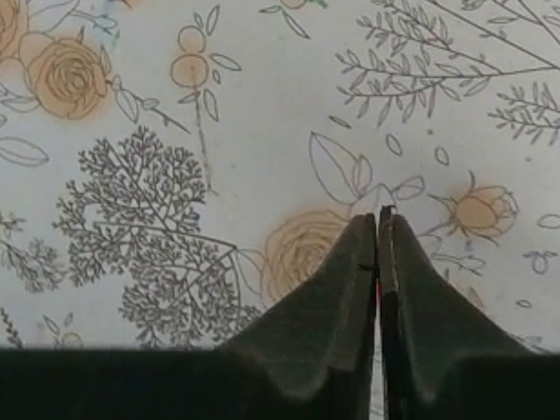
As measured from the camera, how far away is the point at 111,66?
24.4cm

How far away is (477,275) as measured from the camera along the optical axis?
0.729 ft

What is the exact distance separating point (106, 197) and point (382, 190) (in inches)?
3.67

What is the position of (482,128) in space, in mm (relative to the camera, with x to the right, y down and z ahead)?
(63, -25, 215)

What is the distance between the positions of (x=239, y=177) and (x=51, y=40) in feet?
0.259

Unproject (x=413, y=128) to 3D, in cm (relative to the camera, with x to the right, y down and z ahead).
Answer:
(4.2, -2.6, 22.1)

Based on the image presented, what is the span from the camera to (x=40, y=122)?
9.96 inches

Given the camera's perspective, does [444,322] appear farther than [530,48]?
No

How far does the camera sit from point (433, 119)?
219mm

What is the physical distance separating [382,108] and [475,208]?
0.043m

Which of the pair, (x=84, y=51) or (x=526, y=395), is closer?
(x=526, y=395)

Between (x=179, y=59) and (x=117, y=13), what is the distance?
26 millimetres

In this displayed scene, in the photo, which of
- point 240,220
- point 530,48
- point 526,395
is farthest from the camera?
point 240,220

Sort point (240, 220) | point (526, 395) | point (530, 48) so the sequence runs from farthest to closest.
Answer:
point (240, 220) → point (530, 48) → point (526, 395)

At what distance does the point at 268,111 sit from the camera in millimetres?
232

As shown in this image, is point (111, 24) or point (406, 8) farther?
point (111, 24)

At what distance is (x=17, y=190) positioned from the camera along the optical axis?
10.17 inches

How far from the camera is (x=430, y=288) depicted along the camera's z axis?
0.332 ft

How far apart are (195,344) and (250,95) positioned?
85mm

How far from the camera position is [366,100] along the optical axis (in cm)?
22.4

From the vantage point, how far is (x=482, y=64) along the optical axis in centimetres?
21.3

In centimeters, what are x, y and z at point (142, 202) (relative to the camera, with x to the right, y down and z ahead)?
(-4.5, -0.3, 24.7)

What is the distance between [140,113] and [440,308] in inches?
6.68
